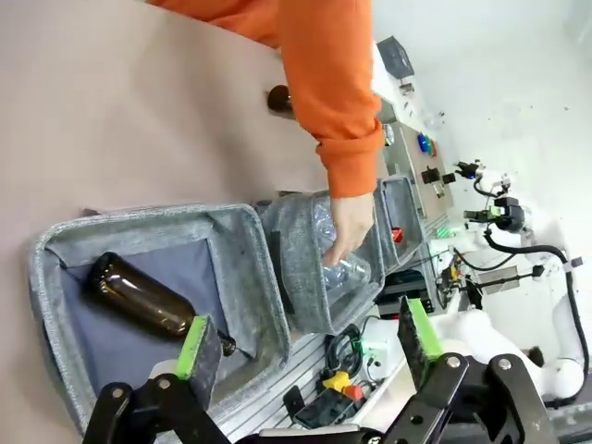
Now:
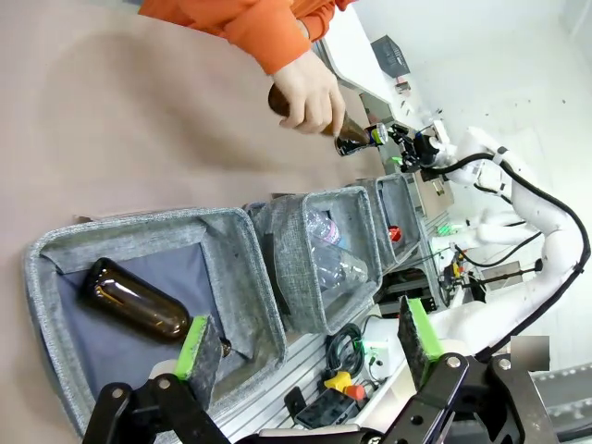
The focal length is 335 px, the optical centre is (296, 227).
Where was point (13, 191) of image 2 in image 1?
[17, 180]
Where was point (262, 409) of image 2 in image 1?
[260, 408]
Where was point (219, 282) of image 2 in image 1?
[224, 279]
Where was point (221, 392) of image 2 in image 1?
[224, 392]
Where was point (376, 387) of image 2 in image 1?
[373, 387]
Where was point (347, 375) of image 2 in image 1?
[345, 375]
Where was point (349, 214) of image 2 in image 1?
hidden
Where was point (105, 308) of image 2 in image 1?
[110, 304]
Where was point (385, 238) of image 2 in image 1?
[388, 239]
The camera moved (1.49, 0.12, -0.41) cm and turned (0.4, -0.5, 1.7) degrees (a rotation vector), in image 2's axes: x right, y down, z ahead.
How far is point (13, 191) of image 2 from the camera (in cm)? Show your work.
Match in image 1: (17, 180)
Lens distortion: too large to triangulate
Depth: about 25.9 cm
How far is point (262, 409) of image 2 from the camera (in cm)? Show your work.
Match in image 1: (260, 408)
Lens distortion: too large to triangulate
Depth: about 62.9 cm
